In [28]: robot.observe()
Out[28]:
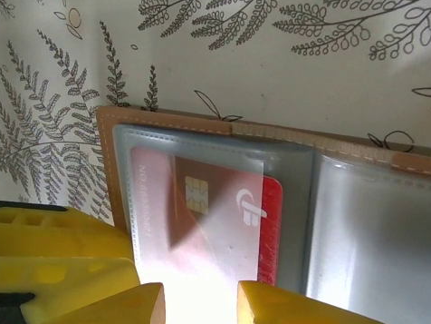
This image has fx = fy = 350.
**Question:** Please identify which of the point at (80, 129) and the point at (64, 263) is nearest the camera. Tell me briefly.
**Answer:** The nearer one is the point at (64, 263).

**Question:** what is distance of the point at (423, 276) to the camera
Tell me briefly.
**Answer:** It's 8.0 cm away.

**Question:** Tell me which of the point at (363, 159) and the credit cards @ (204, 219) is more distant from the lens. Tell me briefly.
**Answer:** It's the credit cards @ (204, 219).

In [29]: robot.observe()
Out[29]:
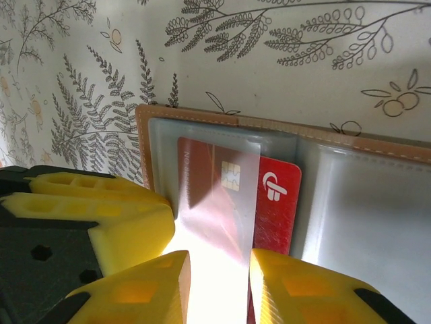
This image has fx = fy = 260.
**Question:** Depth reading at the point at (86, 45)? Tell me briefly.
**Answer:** I'd say 15.1 cm.

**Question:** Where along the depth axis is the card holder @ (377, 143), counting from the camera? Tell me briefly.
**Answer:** The camera is 7.9 cm from the card holder @ (377, 143).

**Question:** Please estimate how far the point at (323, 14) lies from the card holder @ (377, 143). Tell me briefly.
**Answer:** approx 4.3 cm

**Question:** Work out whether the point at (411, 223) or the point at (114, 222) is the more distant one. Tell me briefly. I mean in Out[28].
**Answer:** The point at (114, 222), it's more distant.

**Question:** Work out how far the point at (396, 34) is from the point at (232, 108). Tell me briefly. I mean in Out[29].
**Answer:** It comes to 5.8 cm.

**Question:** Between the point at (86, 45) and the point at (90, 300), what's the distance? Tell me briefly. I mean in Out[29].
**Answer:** I get 14.3 cm.

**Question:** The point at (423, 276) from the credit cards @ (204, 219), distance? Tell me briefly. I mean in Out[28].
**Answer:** Around 5.7 cm.

